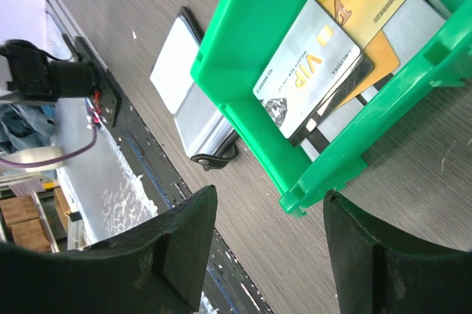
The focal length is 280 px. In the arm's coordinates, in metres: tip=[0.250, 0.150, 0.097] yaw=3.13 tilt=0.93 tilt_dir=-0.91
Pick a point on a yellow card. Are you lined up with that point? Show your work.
Yellow card: at (362, 16)
Spot straight below the gripper: (283, 189)
Error right in the picture ≈ 0.018 m
Error up in the picture ≈ 0.098 m
Picture right, in the arm's axes = (cos(yaw), sin(yaw)) = (cos(3.13), sin(3.13)) = (-1.000, 0.012)
Picture up, in the arm's axes = (-sin(yaw), cos(yaw)) = (-0.012, -1.000)
Move = error right * picture right + error up * picture up = 0.018 * (-1.000, 0.012) + 0.098 * (-0.012, -1.000) = (-0.019, -0.098) m
Goal = tip + move = (0.250, 0.150) + (-0.019, -0.098) = (0.231, 0.052) m
Distance to move = sqrt((-0.019)^2 + (-0.098)^2) = 0.100 m
Lined up (within 0.02 m)? 0.100 >= 0.02, so no
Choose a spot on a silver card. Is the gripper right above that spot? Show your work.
Silver card: at (317, 53)
Spot straight below the gripper: (283, 189)
Error right in the picture ≈ -0.012 m (measured parallel to the ground, though from here the point appears right of the landing spot)
Error up in the picture ≈ 0.080 m
Picture right, in the arm's axes = (cos(yaw), sin(yaw)) = (cos(3.13), sin(3.13)) = (-1.000, 0.012)
Picture up, in the arm's axes = (-sin(yaw), cos(yaw)) = (-0.012, -1.000)
Move = error right * picture right + error up * picture up = -0.012 * (-1.000, 0.012) + 0.080 * (-0.012, -1.000) = (0.011, -0.080) m
Goal = tip + move = (0.250, 0.150) + (0.011, -0.080) = (0.261, 0.070) m
Distance to move = sqrt(0.011^2 + (-0.080)^2) = 0.081 m
Lined up (within 0.02 m)? 0.081 >= 0.02, so no
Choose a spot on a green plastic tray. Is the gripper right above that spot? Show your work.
Green plastic tray: at (250, 25)
Spot straight below the gripper: (283, 189)
Error right in the picture ≈ -0.046 m
Error up in the picture ≈ 0.097 m
Picture right, in the arm's axes = (cos(yaw), sin(yaw)) = (cos(3.13), sin(3.13)) = (-1.000, 0.012)
Picture up, in the arm's axes = (-sin(yaw), cos(yaw)) = (-0.012, -1.000)
Move = error right * picture right + error up * picture up = -0.046 * (-1.000, 0.012) + 0.097 * (-0.012, -1.000) = (0.045, -0.098) m
Goal = tip + move = (0.250, 0.150) + (0.045, -0.098) = (0.295, 0.052) m
Distance to move = sqrt(0.045^2 + (-0.098)^2) = 0.108 m
Lined up (within 0.02 m)? 0.108 >= 0.02, so no
